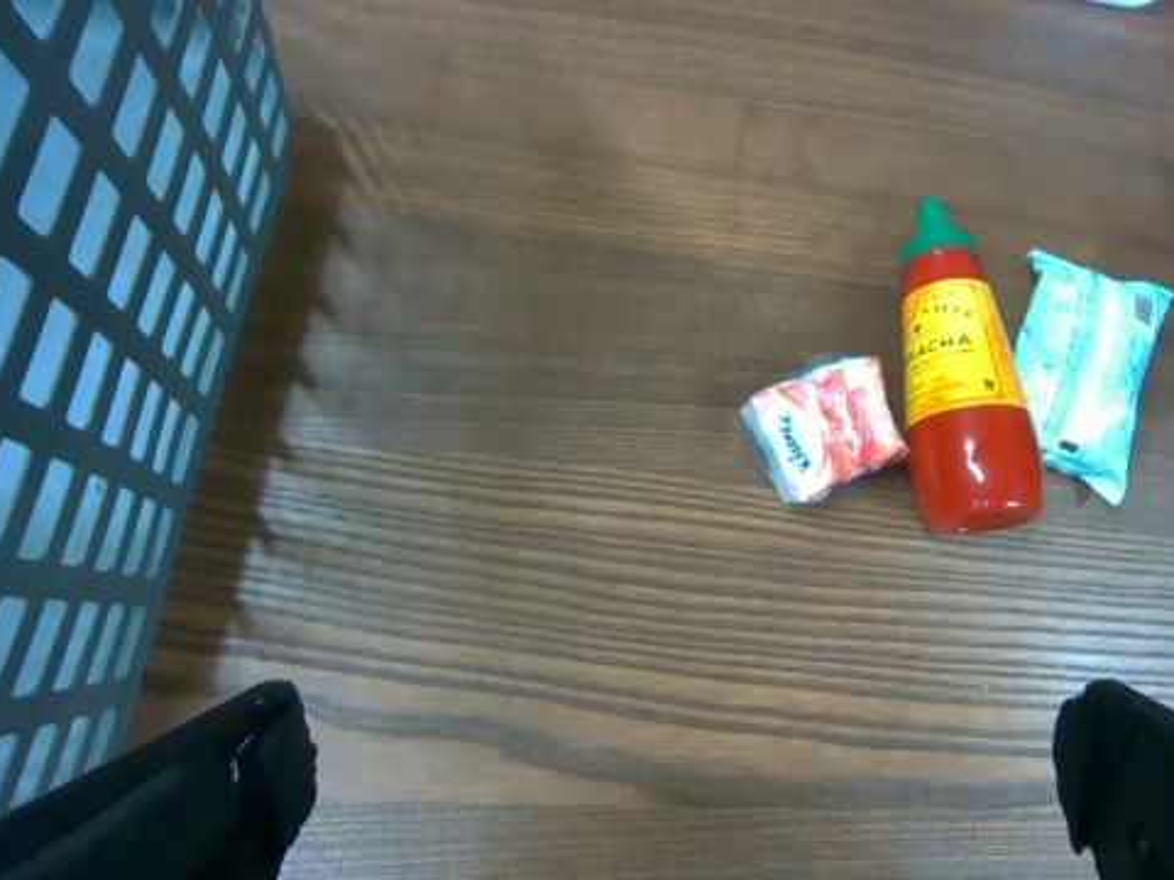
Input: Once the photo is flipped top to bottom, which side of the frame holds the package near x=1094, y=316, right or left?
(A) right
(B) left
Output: (A)
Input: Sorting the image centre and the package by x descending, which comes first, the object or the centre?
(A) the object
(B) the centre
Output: (A)
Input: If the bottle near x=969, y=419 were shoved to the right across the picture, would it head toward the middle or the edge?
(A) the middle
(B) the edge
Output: (B)
